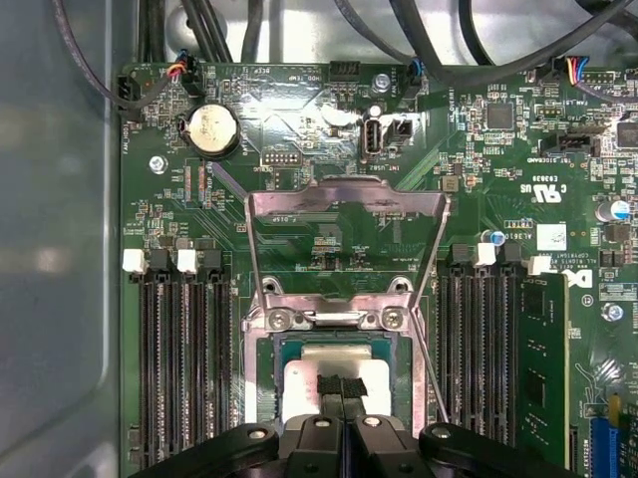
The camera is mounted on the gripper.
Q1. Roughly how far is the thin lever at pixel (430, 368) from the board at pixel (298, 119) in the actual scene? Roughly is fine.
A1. Roughly 12 centimetres

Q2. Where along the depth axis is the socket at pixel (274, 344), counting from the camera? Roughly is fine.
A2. Roughly 16 centimetres

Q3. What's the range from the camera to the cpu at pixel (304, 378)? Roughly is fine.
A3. Roughly 16 centimetres

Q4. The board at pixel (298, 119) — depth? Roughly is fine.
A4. Roughly 17 centimetres

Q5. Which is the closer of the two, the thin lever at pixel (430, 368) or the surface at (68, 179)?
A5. The surface at (68, 179)

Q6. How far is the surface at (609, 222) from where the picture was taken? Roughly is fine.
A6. Roughly 17 centimetres

